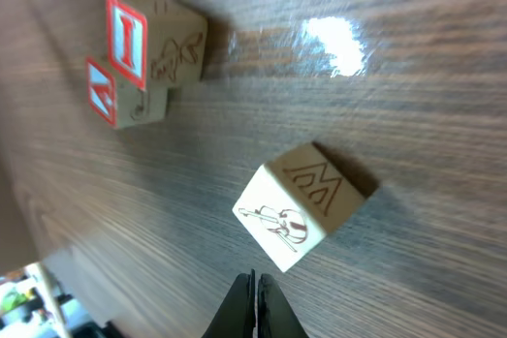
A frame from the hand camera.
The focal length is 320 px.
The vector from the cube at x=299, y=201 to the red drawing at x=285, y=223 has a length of 1.0 centimeters.
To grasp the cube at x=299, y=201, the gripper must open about 3.8 centimeters.
